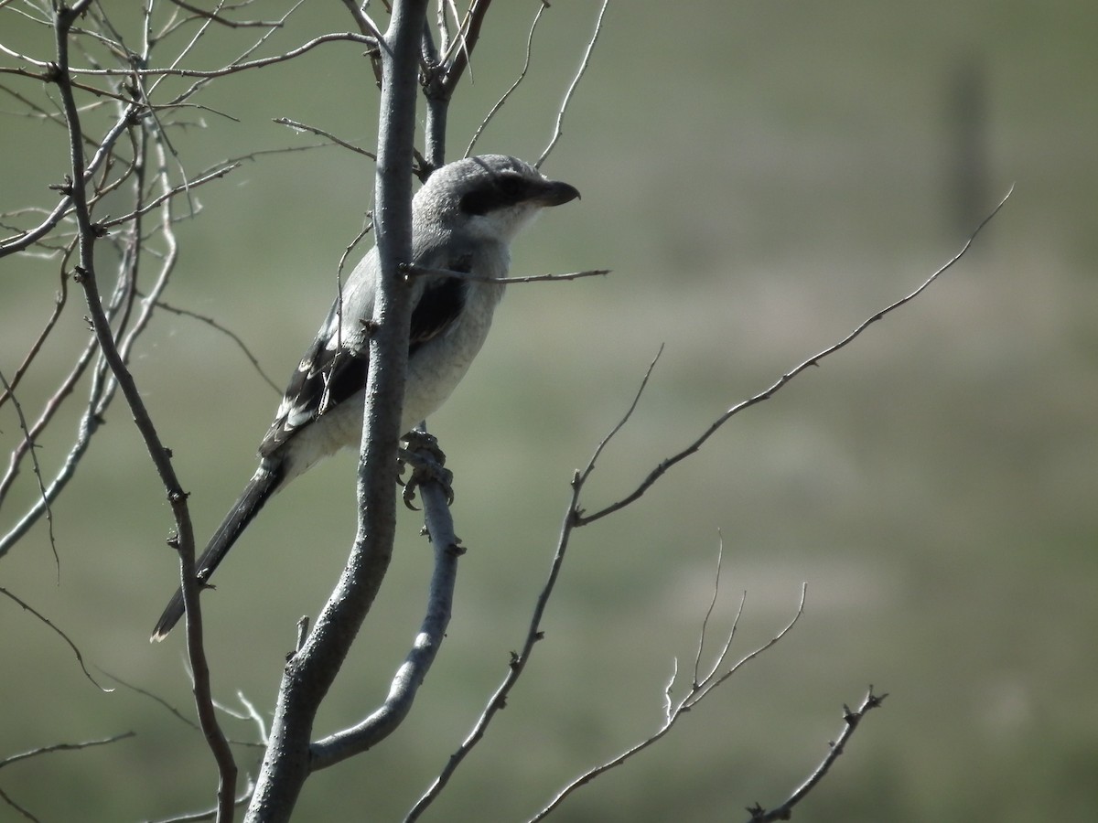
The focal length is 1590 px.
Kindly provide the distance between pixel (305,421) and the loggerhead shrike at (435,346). approximately 4.8 centimetres
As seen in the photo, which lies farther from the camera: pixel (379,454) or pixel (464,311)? pixel (464,311)
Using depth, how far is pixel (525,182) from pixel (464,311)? approximately 4.7 centimetres
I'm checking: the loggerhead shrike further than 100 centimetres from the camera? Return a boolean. false
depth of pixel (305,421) approximately 50.6 centimetres
